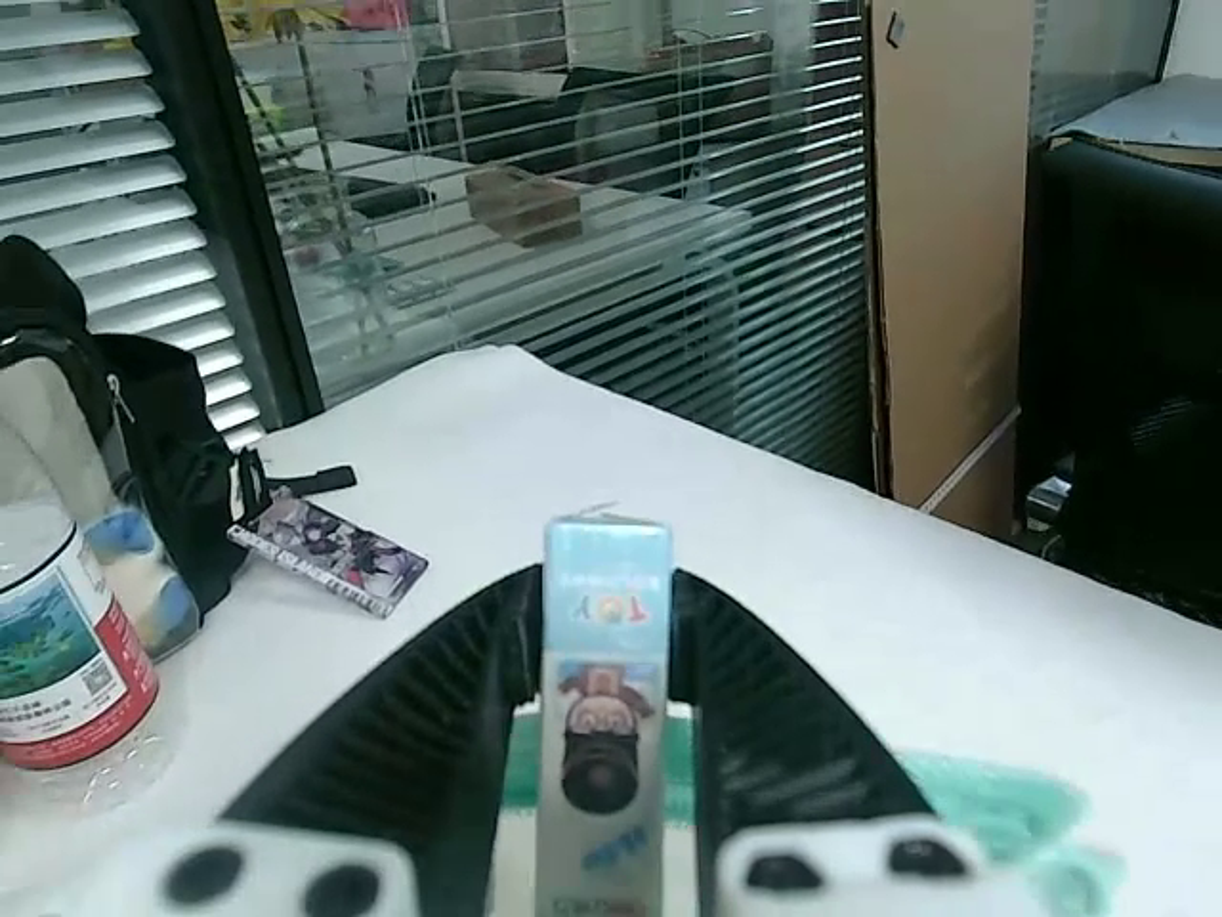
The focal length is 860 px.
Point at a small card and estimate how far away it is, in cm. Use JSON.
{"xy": [329, 551], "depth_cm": 45.3}
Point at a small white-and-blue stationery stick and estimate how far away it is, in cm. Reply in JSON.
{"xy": [606, 713], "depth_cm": 12.8}
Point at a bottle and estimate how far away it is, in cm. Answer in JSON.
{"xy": [56, 640], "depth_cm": 32.2}
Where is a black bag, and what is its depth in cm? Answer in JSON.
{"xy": [144, 461], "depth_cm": 41.0}
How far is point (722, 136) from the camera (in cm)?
93.6
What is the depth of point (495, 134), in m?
0.74
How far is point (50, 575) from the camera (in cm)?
31.5
